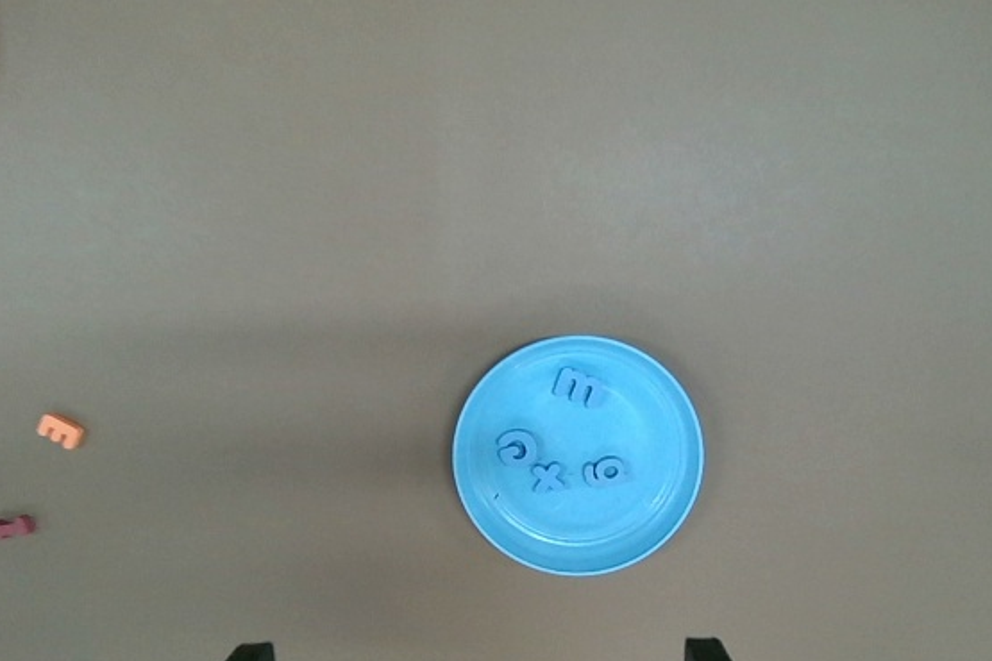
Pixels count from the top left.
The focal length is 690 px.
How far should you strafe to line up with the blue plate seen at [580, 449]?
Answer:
Right: 58 mm.
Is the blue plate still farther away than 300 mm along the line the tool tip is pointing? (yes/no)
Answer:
Yes.
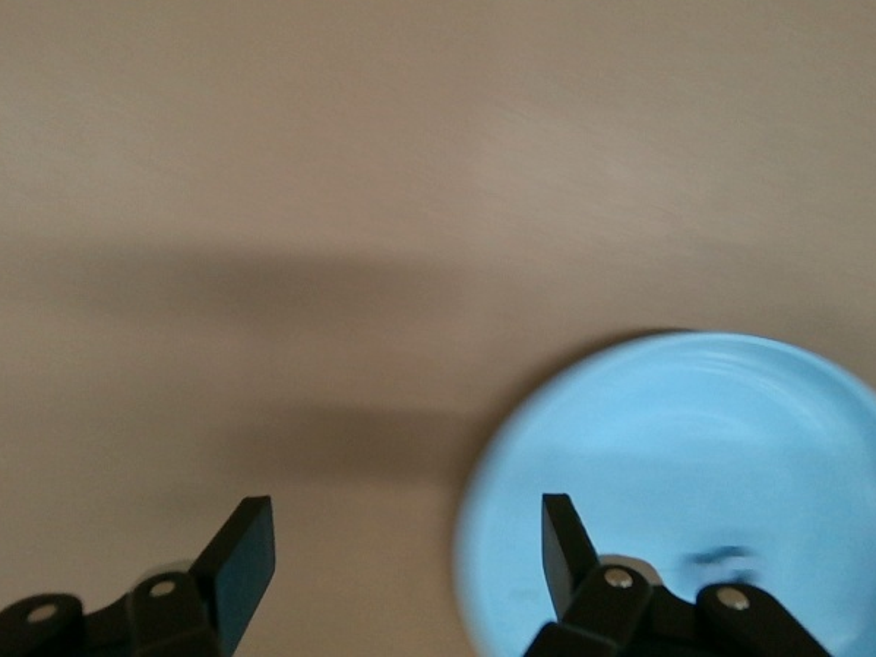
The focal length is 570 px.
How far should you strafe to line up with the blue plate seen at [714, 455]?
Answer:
Right: 133 mm.
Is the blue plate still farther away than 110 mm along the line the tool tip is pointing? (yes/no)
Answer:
No.
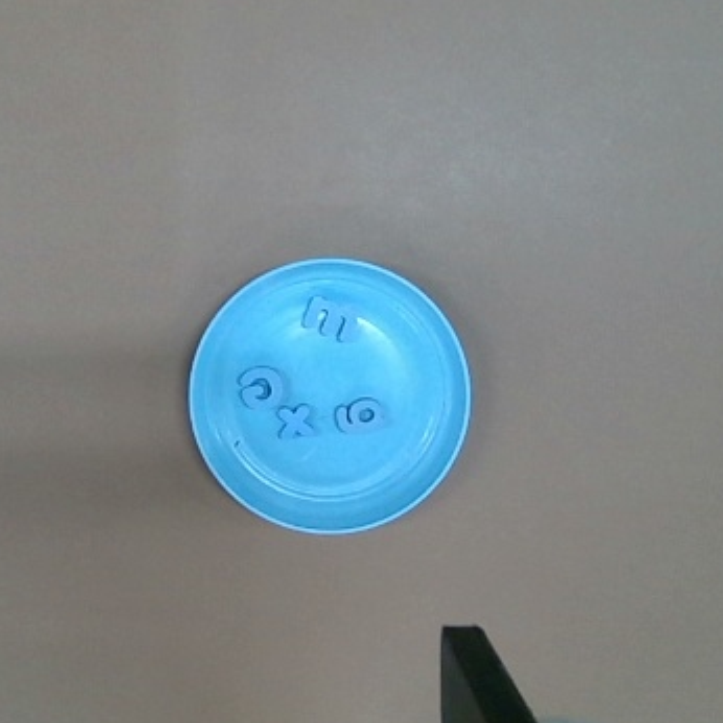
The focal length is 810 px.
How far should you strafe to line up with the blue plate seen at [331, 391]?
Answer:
Right: 69 mm.
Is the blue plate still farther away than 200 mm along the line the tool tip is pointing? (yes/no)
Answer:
Yes.
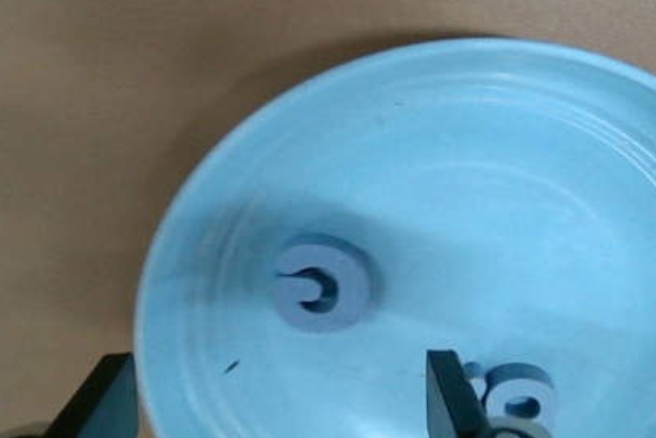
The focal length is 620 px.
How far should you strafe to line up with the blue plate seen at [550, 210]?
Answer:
Right: 80 mm.
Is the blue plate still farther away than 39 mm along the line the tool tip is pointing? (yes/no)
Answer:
No.
